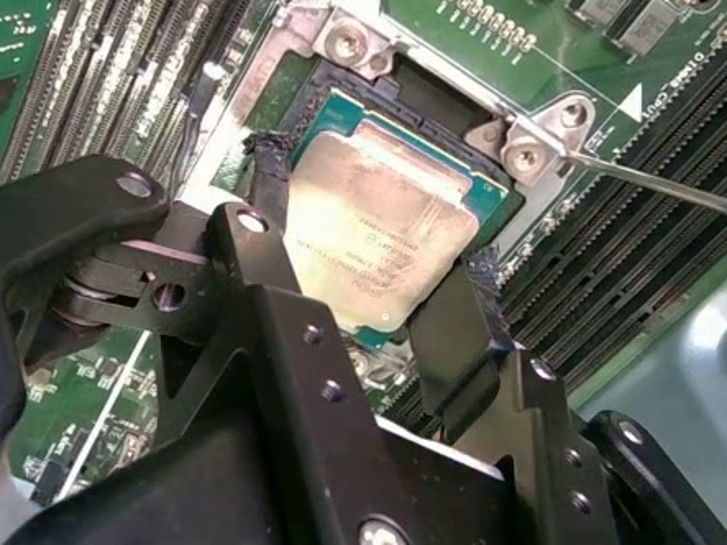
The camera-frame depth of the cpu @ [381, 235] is 14.6 centimeters.
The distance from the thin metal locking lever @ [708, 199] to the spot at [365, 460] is 7.6 centimeters.
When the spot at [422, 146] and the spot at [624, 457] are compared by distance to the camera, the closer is the spot at [624, 457].
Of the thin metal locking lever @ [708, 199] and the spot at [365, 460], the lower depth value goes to the spot at [365, 460].
